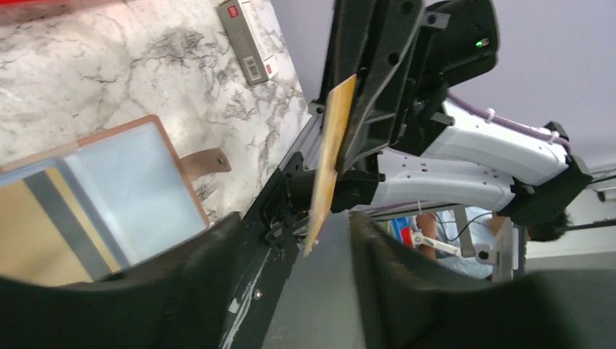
Only counting the approach direction, the gold credit card located at (338,102) is forward of the fingertip plane by 5 centimetres.
From the hand's current position, the gold credit card located at (338,102) is to the right.
